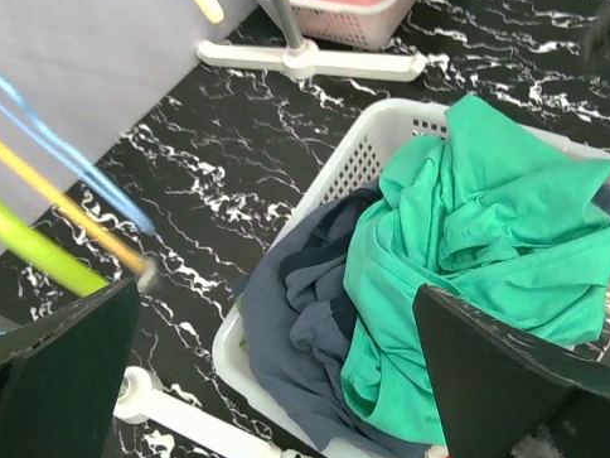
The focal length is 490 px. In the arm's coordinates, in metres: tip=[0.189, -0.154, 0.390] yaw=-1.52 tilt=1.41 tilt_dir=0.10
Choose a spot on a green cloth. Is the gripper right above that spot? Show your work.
Green cloth: pixel (488, 217)
Going straight down, the gripper lands at: (377, 437)
Error right in the image ≈ 0.107 m
Error up in the image ≈ 0.150 m
Image right, in the arm's axes = (cos(yaw), sin(yaw)) = (cos(-1.52), sin(-1.52)) = (0.051, -0.999)
Image up, in the arm's axes = (-sin(yaw), cos(yaw)) = (0.999, 0.051)
Move = error right × image right + error up × image up = 0.107 × (0.051, -0.999) + 0.150 × (0.999, 0.051) = (0.155, -0.099) m
New position = tip + move = (0.189, -0.154) + (0.155, -0.099) = (0.344, -0.253) m
Distance to move = √(0.155² + (-0.099)²) = 0.184 m
Lined up (within 0.02 m)? 0.184 ≥ 0.02, so no
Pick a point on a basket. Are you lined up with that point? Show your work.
Basket: pixel (390, 123)
Going straight down, the gripper lands at: (377, 437)
Error right in the image ≈ 0.043 m
Error up in the image ≈ 0.326 m
Image right, in the arm's axes = (cos(yaw), sin(yaw)) = (cos(-1.52), sin(-1.52)) = (0.051, -0.999)
Image up, in the arm's axes = (-sin(yaw), cos(yaw)) = (0.999, 0.051)
Move = error right × image right + error up × image up = 0.043 × (0.051, -0.999) + 0.326 × (0.999, 0.051) = (0.328, -0.026) m
New position = tip + move = (0.189, -0.154) + (0.328, -0.026) = (0.517, -0.180) m
Distance to move = √(0.328² + (-0.026)²) = 0.329 m
Lined up (within 0.02 m)? 0.329 ≥ 0.02, so no
